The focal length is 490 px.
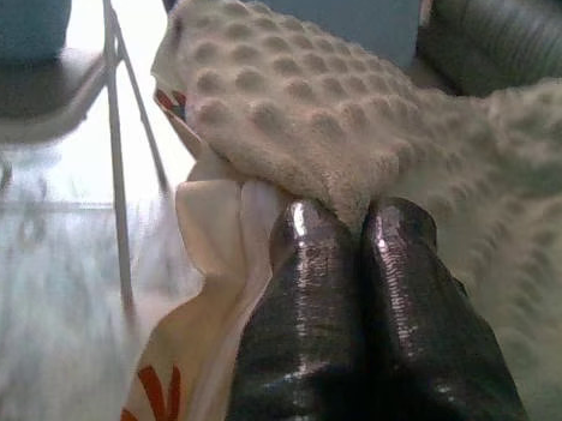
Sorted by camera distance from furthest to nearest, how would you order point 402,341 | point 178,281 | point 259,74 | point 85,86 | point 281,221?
point 178,281 > point 85,86 > point 259,74 > point 281,221 > point 402,341

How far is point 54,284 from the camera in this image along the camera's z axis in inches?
41.39

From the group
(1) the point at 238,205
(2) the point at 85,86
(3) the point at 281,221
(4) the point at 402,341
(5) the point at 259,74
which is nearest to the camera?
(4) the point at 402,341

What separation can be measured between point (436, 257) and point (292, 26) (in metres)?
0.127

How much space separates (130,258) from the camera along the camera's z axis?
1.103 metres

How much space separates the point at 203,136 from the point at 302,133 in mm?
27

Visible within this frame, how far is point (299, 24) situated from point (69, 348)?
3.019 ft

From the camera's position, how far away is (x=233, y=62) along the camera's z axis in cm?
15.3

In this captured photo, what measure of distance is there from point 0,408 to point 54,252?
34.8 cm

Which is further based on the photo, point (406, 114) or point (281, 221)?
point (406, 114)

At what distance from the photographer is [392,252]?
0.240 feet

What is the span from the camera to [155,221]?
1192 mm

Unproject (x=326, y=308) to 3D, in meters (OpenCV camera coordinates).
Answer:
(0.006, 0.013, 0.063)

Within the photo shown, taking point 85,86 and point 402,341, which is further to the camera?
point 85,86

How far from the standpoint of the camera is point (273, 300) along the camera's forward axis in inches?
2.64

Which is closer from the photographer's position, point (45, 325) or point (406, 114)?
point (406, 114)

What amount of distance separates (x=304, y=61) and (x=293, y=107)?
0.036 meters

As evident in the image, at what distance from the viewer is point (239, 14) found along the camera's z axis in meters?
0.178

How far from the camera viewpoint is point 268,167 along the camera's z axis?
10.9 centimetres

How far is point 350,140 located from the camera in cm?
11.5

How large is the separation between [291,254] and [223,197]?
0.047 meters

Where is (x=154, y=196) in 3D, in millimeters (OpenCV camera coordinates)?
(-315, -36, 1260)

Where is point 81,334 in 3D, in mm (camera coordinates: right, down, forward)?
(-377, 235, 964)
